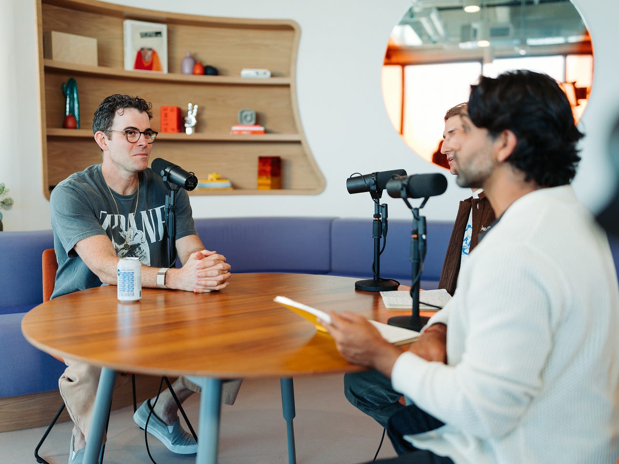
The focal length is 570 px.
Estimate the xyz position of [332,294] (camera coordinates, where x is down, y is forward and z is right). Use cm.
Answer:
(20, 184, 8)

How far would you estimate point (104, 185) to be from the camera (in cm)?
224

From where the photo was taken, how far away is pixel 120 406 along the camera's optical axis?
274cm

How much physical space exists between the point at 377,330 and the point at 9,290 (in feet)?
7.85

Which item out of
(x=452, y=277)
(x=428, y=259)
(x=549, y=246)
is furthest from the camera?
(x=428, y=259)

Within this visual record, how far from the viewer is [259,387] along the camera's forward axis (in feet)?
9.91

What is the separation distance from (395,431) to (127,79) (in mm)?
3604

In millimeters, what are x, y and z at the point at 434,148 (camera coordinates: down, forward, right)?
(-599, 4128, 902)

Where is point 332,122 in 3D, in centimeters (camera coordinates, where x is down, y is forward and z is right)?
(-82, 427, 17)

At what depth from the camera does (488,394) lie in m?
0.88

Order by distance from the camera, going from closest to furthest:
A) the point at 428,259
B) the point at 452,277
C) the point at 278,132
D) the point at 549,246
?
the point at 549,246, the point at 452,277, the point at 428,259, the point at 278,132

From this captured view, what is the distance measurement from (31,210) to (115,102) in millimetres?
1527

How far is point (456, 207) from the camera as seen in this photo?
4.06 metres

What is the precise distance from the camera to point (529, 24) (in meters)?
3.89

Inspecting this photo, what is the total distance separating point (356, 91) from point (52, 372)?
2.80m

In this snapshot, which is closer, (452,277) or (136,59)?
(452,277)

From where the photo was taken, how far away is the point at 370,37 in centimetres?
416

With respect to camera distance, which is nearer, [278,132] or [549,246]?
[549,246]

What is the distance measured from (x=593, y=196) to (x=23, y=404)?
2.66 m

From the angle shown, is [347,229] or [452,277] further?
[347,229]

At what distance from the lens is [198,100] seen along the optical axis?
438 cm

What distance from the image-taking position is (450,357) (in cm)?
106

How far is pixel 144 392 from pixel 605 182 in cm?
283
